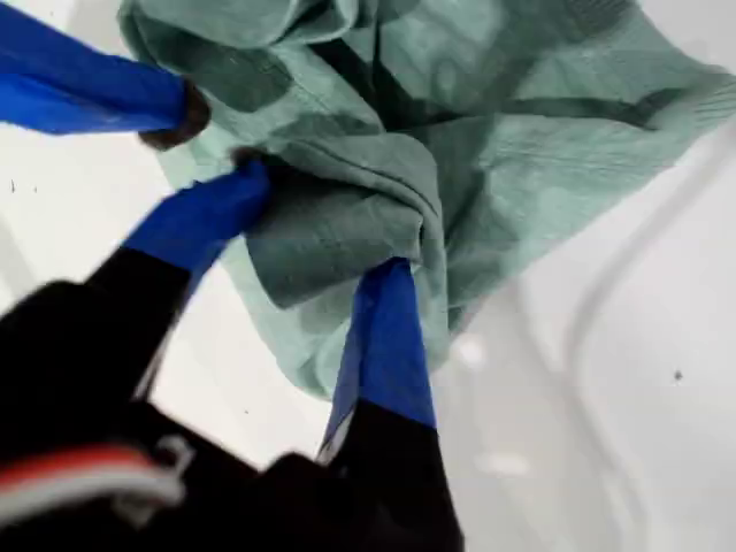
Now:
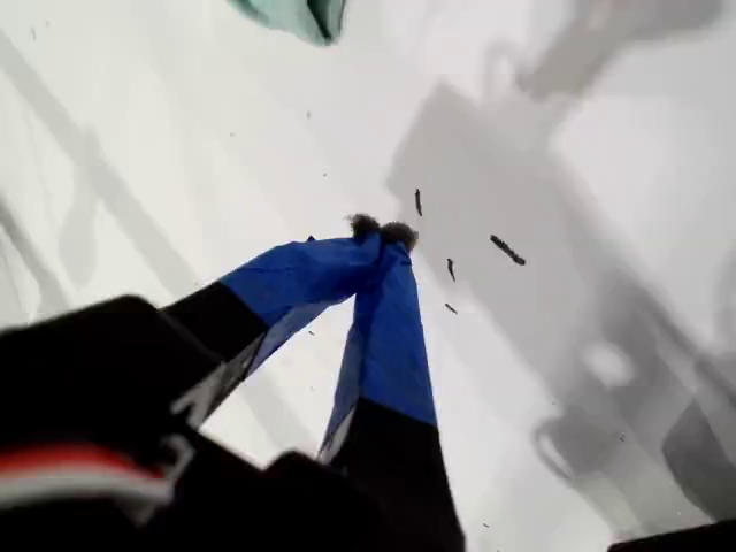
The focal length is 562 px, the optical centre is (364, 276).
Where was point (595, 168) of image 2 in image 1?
out of view
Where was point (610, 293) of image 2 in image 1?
out of view
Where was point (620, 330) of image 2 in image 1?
out of view
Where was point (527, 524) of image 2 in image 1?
out of view
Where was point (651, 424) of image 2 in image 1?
out of view
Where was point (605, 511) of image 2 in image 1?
out of view
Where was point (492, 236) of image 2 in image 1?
out of view
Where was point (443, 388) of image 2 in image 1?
out of view
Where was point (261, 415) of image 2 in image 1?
out of view
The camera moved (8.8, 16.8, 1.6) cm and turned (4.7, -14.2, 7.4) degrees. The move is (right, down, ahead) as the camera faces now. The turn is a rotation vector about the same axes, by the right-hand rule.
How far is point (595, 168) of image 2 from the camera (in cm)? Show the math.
Match in image 1: out of view, so can't triangulate
Estimated depth ~ 18.4 cm
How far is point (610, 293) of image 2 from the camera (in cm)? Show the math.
Match in image 1: out of view, so can't triangulate
Estimated depth ~ 19.2 cm
